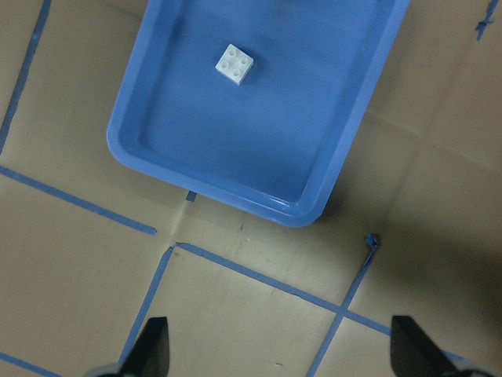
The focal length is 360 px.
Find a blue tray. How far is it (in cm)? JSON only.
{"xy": [260, 145], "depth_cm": 44.3}
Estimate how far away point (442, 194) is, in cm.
45.6
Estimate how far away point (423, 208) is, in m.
0.458
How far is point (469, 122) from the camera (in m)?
0.445
